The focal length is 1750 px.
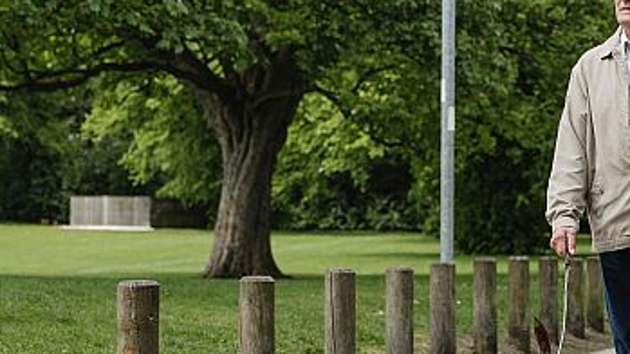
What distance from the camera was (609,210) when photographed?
7.57m

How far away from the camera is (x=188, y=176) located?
50.6 meters

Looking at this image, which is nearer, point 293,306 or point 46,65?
point 293,306

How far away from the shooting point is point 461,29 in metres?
25.6

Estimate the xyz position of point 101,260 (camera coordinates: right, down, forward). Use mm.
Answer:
(-5143, 2027, 42462)

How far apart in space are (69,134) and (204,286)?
5868 cm

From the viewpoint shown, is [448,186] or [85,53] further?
[85,53]

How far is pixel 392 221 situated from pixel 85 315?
58.0 meters

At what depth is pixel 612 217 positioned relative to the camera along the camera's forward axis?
7541 millimetres

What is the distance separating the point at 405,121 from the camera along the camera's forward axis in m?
32.1

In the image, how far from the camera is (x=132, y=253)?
46.7 meters

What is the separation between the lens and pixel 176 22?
21.2 m

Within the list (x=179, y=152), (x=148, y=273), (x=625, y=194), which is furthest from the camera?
(x=179, y=152)

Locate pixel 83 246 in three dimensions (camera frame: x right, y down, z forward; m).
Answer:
(-6.72, 2.02, 51.15)

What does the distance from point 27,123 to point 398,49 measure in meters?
33.2

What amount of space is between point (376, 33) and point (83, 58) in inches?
255

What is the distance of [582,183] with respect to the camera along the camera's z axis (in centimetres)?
766

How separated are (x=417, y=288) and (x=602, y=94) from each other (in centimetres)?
1785

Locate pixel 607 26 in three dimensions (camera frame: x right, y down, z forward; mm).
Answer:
(5265, -2714, 31517)

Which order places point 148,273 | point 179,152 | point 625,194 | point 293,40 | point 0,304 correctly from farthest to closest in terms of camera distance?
point 179,152 → point 148,273 → point 293,40 → point 0,304 → point 625,194

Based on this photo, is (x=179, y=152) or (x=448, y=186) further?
(x=179, y=152)

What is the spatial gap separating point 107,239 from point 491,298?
143ft

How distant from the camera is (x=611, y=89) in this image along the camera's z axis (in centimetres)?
757
